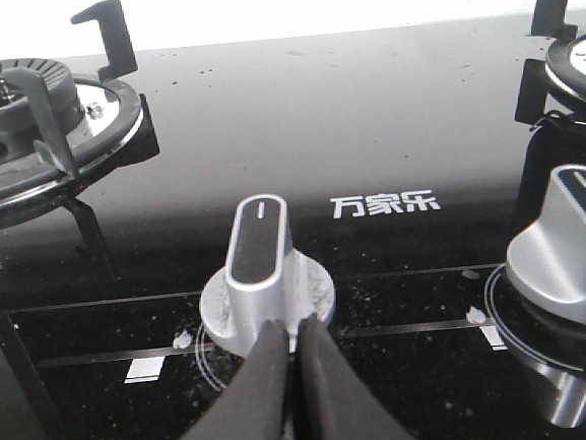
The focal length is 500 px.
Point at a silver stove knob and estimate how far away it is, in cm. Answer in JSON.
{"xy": [562, 259], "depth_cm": 16.7}
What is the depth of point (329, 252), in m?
0.217
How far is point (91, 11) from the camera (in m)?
0.363
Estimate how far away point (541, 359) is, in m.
0.160
